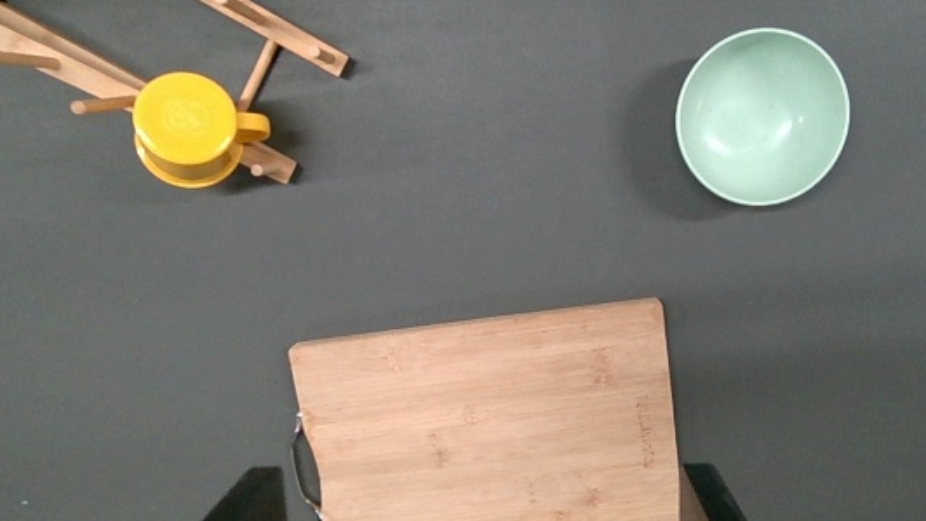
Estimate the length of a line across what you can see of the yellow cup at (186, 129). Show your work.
True span ≈ 8.7 cm
Edges: (138, 96), (237, 165)
Apparent span = √((237 - 138)² + (165 - 96)²) = 121 px
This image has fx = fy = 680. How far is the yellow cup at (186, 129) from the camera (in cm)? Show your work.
Depth = focal length · true span / apparent span = 680 · 8.7 / 121 = 48.9 cm
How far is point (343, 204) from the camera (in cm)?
58.7
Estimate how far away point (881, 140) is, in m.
0.577
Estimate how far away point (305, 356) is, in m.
0.595
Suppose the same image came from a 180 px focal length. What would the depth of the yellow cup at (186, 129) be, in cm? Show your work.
Depth = focal length · true span / apparent span = 180 · 8.7 / 121 = 12.9 cm
